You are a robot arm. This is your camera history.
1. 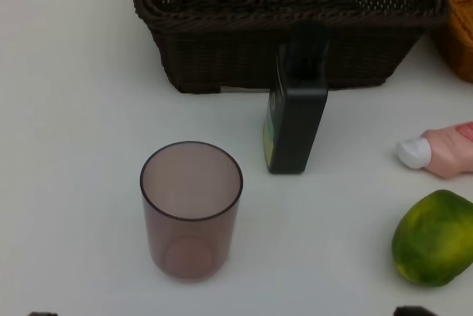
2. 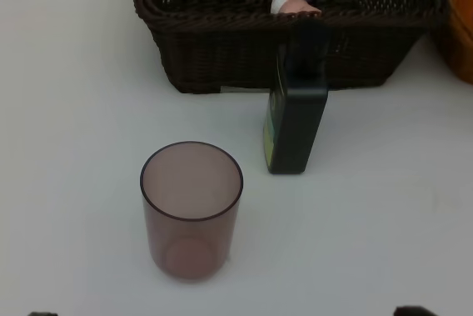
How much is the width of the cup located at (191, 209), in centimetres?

Around 6.6 centimetres, I'd say.

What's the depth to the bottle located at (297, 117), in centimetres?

It's roughly 40.6 centimetres from the lens.

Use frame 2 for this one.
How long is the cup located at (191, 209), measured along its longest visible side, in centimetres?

It measures roughly 10.8 centimetres.

